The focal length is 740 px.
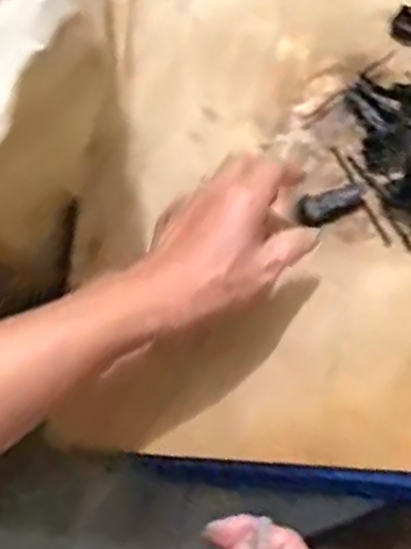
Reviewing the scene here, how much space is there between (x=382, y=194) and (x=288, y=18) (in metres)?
0.165

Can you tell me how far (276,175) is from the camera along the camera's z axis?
1.496 feet

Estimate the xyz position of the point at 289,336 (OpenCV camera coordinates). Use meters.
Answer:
(0.057, 0.042, 0.503)

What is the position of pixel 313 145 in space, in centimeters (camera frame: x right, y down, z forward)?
(8.0, -9.5, 54.1)

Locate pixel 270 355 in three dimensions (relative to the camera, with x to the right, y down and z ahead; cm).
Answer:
(4.5, 5.5, 50.1)

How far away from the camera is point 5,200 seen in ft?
1.572

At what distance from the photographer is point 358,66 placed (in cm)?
55.9

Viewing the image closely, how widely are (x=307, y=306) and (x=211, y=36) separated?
224 mm

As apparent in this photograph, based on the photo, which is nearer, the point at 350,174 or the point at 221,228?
the point at 221,228

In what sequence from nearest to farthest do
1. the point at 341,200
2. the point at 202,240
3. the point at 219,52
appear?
the point at 202,240 < the point at 341,200 < the point at 219,52

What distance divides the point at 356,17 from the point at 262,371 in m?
0.290

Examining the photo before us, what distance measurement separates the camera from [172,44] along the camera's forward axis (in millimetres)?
568

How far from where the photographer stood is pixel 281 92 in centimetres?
55.7

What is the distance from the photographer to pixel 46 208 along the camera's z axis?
51.9 cm

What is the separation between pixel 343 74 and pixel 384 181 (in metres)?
0.094

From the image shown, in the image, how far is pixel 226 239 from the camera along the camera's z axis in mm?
424

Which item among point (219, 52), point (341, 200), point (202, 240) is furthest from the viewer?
point (219, 52)

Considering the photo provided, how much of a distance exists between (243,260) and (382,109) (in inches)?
7.67

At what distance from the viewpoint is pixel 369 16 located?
1.878 ft

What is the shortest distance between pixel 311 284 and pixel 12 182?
0.208m

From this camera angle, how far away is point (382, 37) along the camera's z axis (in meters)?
0.564

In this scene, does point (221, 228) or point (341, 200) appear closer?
point (221, 228)
